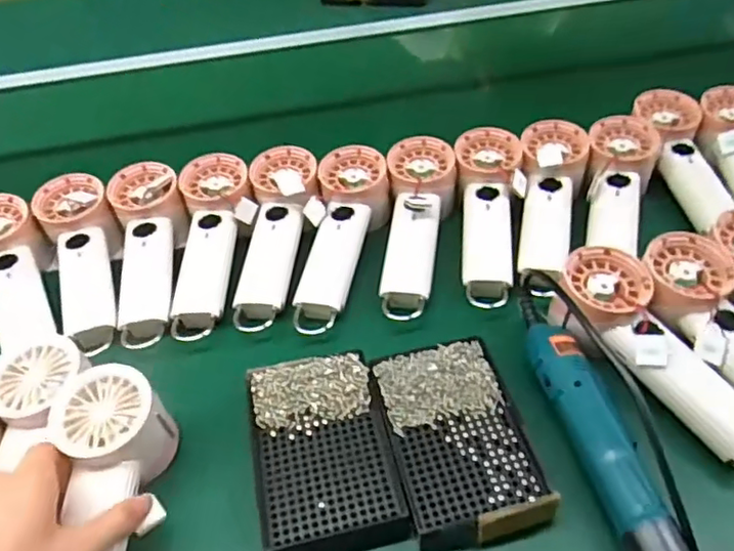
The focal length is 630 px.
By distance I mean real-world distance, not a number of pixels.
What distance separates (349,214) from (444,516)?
283mm

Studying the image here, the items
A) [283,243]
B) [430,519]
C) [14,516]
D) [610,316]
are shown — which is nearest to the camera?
[14,516]

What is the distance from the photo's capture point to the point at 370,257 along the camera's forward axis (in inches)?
22.36

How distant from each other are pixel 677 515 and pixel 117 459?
13.13 inches

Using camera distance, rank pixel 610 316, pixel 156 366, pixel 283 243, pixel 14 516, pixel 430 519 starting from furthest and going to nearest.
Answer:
pixel 283 243 > pixel 156 366 > pixel 610 316 > pixel 430 519 > pixel 14 516

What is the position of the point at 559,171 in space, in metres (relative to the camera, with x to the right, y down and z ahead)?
(0.176, -0.095, 0.572)

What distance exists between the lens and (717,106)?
25.03 inches

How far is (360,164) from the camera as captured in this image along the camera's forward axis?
1.956 feet

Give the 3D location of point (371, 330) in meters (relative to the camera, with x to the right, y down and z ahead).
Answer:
(0.003, 0.044, 0.506)

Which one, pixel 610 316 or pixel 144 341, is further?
pixel 144 341

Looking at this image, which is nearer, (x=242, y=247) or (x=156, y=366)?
(x=156, y=366)

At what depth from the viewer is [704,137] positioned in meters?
0.621

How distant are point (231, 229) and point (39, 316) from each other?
174 millimetres

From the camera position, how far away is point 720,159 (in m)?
0.604

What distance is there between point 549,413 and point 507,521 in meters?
0.092

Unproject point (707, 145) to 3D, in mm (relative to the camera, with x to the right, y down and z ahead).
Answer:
(337, -128, 617)

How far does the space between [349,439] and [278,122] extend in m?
0.570

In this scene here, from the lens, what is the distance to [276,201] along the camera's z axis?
576 millimetres

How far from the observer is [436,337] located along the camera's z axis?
1.616ft

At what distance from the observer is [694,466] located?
41.8 centimetres

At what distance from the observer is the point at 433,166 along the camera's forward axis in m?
0.593

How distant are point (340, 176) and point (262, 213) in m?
0.081

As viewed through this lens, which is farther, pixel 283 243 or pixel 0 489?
pixel 283 243
